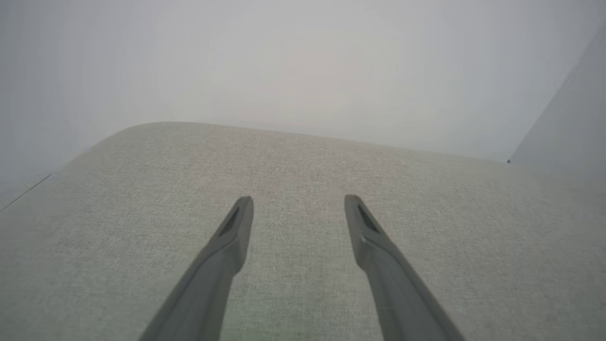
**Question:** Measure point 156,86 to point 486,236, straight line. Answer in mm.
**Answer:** 690 mm

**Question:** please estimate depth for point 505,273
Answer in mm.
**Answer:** 190 mm

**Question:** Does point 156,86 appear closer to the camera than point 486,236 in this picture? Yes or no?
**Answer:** no

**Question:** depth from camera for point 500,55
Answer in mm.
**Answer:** 473 mm

